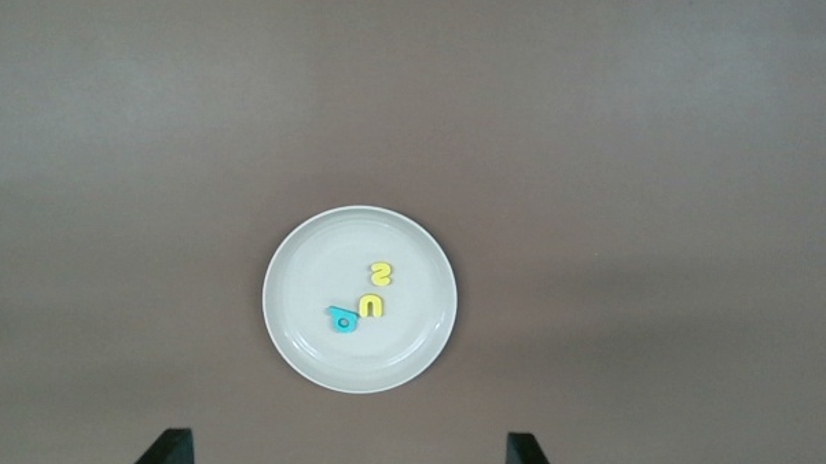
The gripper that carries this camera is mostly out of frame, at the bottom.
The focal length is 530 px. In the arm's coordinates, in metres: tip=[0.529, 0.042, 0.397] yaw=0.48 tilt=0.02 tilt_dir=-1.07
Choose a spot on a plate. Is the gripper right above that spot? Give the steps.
Plate: pixel (360, 286)
Spot straight below the gripper: (375, 254)
Error right in the picture ≈ -0.015 m
Error up in the picture ≈ -0.034 m
Picture right, in the arm's axes = (cos(yaw), sin(yaw)) = (cos(0.48), sin(0.48)) = (0.887, 0.462)
Picture up, in the arm's axes = (-sin(yaw), cos(yaw)) = (-0.462, 0.887)
Move = error right × picture right + error up × picture up = -0.015 × (0.887, 0.462) + (-0.034) × (-0.462, 0.887) = (0.002, -0.037) m
Target = tip + move = (0.529, 0.042) + (0.002, -0.037) = (0.531, 0.005) m
Length of the move = √(0.002² + (-0.037)²) = 0.037 m
Lined up (within 0.02 m)? 0.037 ≥ 0.02, so no
